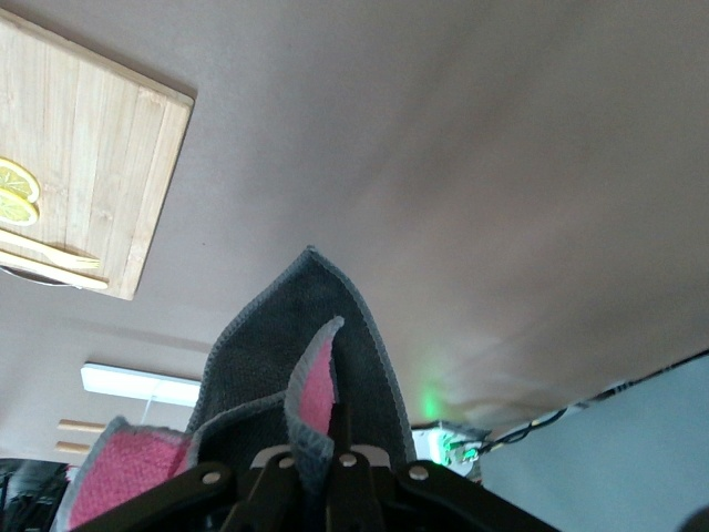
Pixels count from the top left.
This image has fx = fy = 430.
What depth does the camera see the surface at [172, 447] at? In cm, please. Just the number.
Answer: 16.2
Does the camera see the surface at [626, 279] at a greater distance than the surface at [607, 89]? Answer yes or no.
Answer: yes
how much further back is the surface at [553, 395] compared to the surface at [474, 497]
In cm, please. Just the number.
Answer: 73.1
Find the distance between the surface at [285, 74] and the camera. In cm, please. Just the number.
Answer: 34.0
